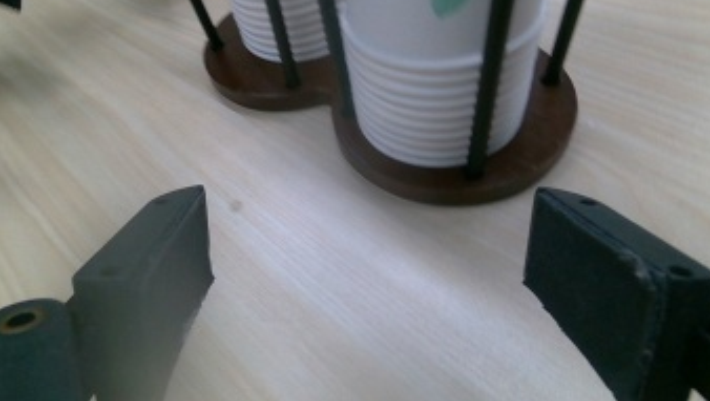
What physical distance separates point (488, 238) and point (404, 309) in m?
0.043

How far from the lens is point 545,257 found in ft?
0.314

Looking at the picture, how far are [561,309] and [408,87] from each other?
0.090 meters

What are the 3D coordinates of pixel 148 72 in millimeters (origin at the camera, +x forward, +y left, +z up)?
(270, 127, 79)

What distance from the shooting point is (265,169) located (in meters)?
0.212

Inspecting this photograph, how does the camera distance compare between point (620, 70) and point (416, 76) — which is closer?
point (416, 76)

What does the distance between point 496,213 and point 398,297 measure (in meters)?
0.052

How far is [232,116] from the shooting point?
0.236 meters

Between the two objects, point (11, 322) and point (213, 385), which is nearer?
point (11, 322)

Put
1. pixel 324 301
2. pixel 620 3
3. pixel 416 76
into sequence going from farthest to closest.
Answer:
pixel 620 3, pixel 324 301, pixel 416 76

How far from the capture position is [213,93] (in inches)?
9.82

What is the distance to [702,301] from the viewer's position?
0.221ft

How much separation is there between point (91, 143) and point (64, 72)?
8.4 centimetres

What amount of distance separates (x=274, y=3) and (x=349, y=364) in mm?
147

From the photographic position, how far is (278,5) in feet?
0.625

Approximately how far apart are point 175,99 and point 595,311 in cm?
23.4

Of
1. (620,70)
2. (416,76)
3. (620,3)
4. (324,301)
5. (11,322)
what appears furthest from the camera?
(620,3)

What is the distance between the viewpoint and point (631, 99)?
0.680ft

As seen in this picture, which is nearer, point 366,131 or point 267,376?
point 267,376

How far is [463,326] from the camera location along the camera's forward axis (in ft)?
0.527

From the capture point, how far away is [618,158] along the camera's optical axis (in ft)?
0.626

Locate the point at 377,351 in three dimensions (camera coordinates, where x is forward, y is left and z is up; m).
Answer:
(0.159, -0.007, -0.052)

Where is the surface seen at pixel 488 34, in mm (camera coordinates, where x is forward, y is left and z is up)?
(131, -38, 48)
